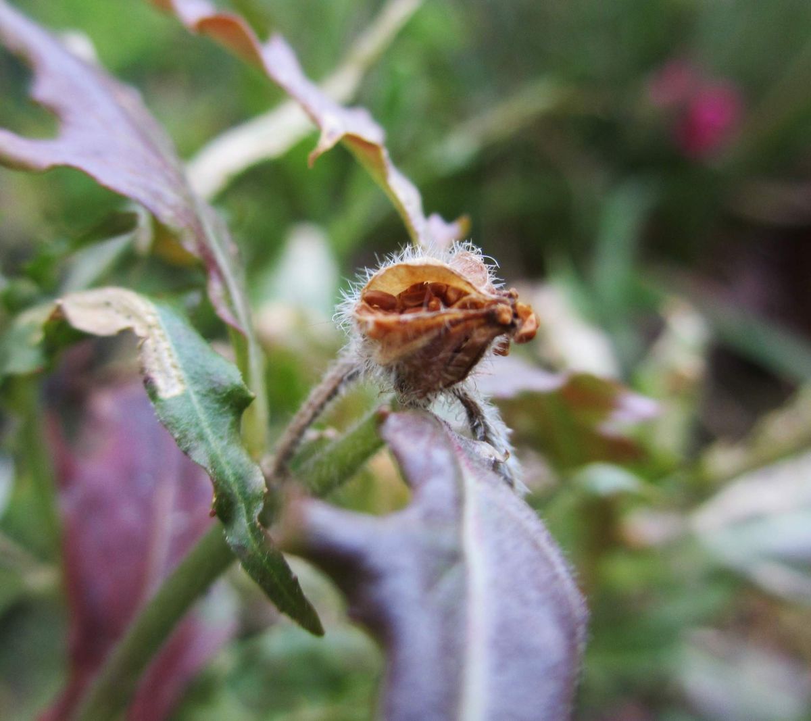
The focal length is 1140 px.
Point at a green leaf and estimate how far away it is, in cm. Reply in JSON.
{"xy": [199, 424], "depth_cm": 5.3}
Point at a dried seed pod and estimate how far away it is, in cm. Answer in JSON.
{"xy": [434, 319], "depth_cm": 5.1}
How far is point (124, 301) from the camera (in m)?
0.060
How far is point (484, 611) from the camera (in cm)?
4.7
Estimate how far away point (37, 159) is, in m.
0.059
